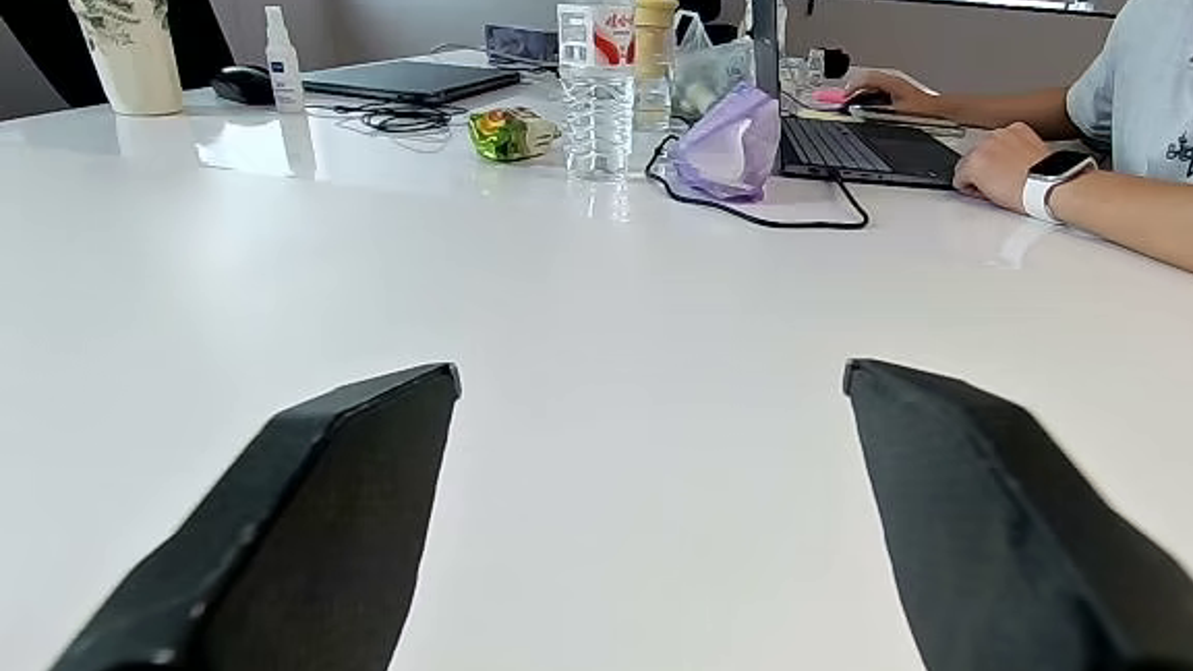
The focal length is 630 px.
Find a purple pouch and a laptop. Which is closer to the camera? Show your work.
Purple pouch: at (725, 158), depth ≈ 56.8 cm
Laptop: at (817, 148), depth ≈ 79.1 cm
Comparison: 56.8 < 79.1
Closer: purple pouch
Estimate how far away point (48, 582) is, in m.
0.192
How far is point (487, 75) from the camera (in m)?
1.019
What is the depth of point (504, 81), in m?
1.051
